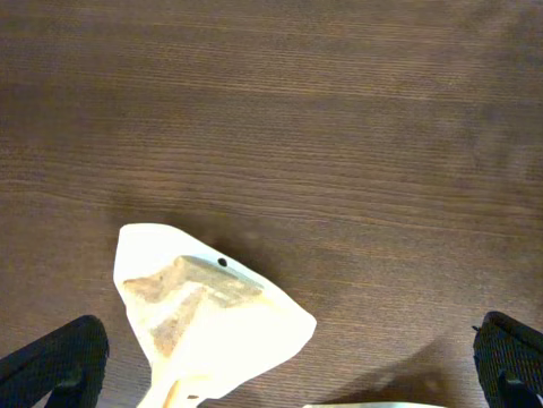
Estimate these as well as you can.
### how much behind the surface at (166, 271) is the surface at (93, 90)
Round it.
7 centimeters

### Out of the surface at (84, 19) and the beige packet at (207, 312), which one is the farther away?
The surface at (84, 19)

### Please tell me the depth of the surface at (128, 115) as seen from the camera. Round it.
33 centimeters

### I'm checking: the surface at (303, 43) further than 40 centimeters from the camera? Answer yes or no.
No

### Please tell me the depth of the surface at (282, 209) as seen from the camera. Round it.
29 centimeters

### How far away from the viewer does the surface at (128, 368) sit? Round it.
29 centimeters

